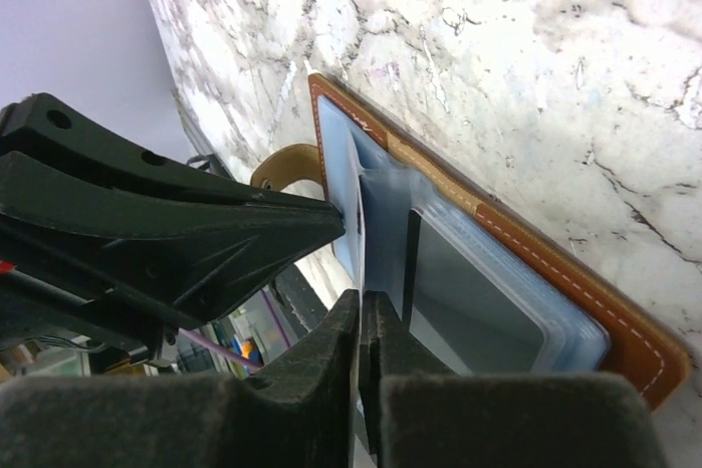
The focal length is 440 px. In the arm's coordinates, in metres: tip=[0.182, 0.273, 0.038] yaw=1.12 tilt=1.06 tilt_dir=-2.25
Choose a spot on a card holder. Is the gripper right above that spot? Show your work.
Card holder: pixel (648, 356)
Spot straight below the gripper: (405, 280)
Error right in the picture: about 0.074 m
Error up in the picture: about 0.035 m, after correcting for the viewing angle (in raw pixels, the point is below the landing spot)
Picture right, in the arm's axes = (cos(yaw), sin(yaw)) = (cos(1.12), sin(1.12)) = (0.436, 0.900)
Picture up, in the arm's axes = (-sin(yaw), cos(yaw)) = (-0.900, 0.436)
Move = error right * picture right + error up * picture up = 0.074 * (0.436, 0.900) + 0.035 * (-0.900, 0.436) = (0.001, 0.082) m
Goal = tip + move = (0.182, 0.273) + (0.001, 0.082) = (0.183, 0.355) m
Length of the move = sqrt(0.001^2 + 0.082^2) = 0.082 m
Lined up (within 0.02 m)? 0.082 >= 0.02, so no
